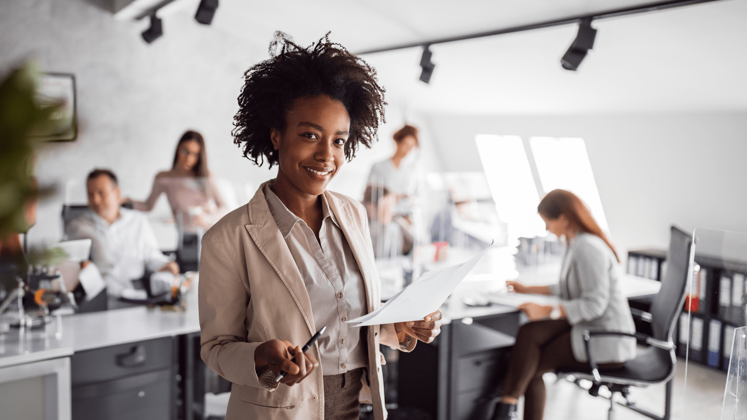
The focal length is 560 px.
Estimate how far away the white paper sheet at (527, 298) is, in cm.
276.4
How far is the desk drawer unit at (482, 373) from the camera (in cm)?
274.0
